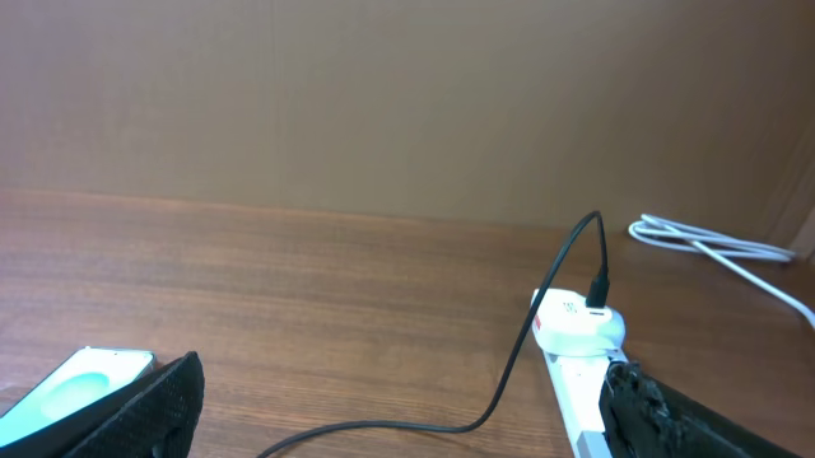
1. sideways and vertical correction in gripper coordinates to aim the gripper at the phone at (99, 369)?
23.9cm to the left, then 16.3cm down
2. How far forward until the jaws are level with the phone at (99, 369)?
17.2cm
